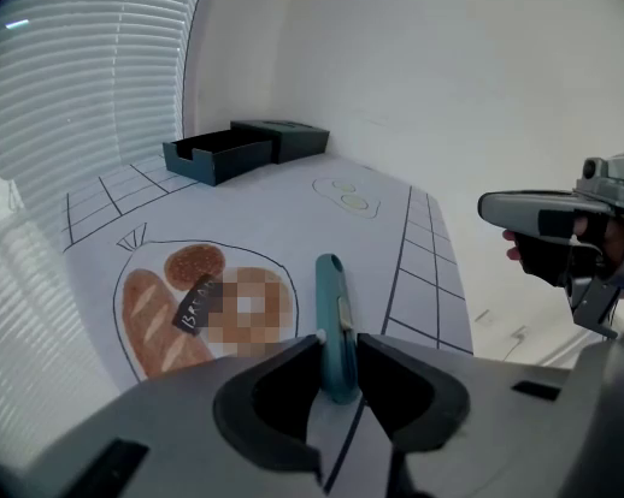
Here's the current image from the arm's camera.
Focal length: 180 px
Prompt: Estimate the extra distance from the camera to pixel column 321, row 169 compared with the slim teal plastic utility knife @ column 329, row 298.
Response: approx. 26.6cm

Prompt: Give me the range from the camera to pixel column 199, row 185.
Response: approx. 23.5cm

Prompt: I want to know how far pixel column 294, row 100 is from the slim teal plastic utility knife @ column 329, row 298.
Response: approx. 60.6cm

Prompt: Camera-to-drawn bread bag @ column 175, row 306 range?
Response: approx. 11.1cm

Prompt: Find the depth of pixel column 222, row 300.
Response: approx. 12.3cm

Prompt: What's the z-distance of pixel column 294, row 100 from the camera?
Response: approx. 46.8cm

